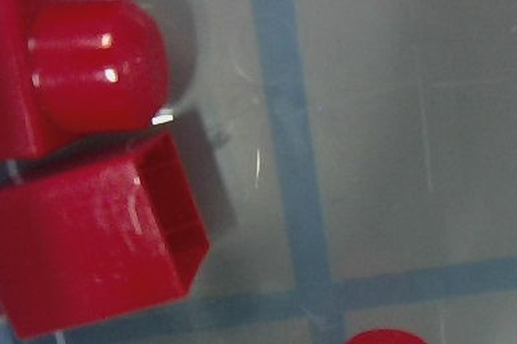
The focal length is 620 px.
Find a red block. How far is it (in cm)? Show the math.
Pixel: (98, 238)
Opposite edges: (34, 174), (81, 325)
Size in pixels = sqrt((81 - 34)^2 + (325 - 174)^2) = 158 px
Actual size ≈ 3.2 cm
Depth = focal length * actual size / size in pixels = 620 * 3.2 / 158 = 12.6 cm
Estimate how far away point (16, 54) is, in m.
0.11
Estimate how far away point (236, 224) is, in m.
0.16
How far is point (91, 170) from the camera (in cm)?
12.0
